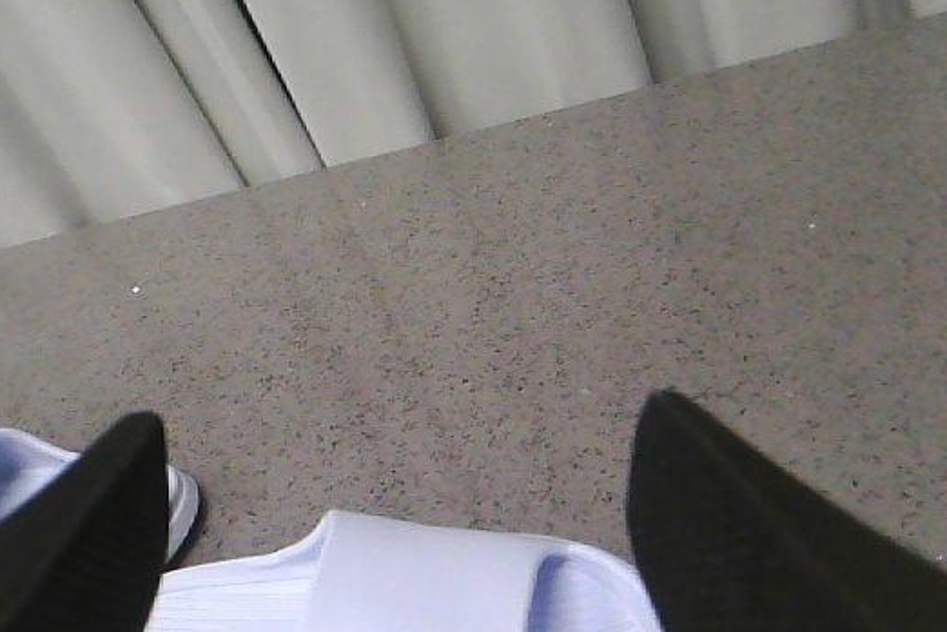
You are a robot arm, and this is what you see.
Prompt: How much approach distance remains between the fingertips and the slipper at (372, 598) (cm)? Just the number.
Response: 13.7

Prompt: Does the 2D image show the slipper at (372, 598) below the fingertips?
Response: yes

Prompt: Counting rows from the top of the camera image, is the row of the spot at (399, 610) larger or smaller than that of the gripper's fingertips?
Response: larger

